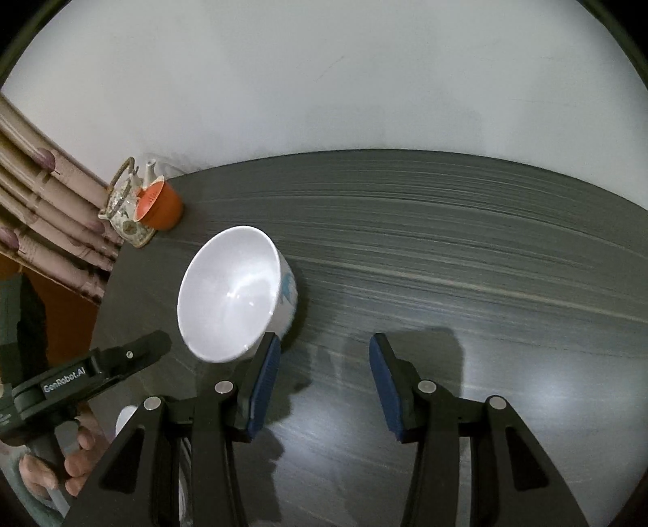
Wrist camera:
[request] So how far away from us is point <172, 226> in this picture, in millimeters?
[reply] 396 mm
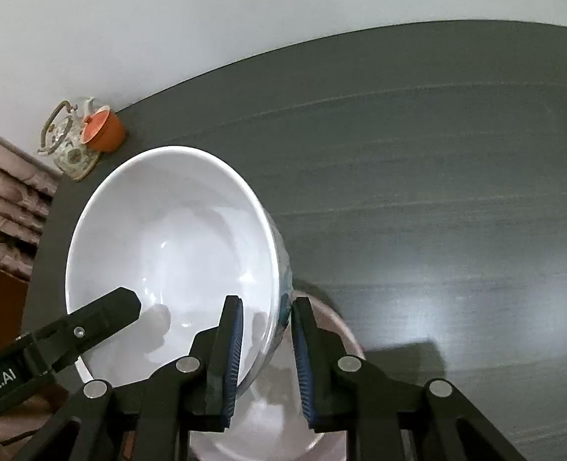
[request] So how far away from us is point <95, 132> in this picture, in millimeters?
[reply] 483 mm
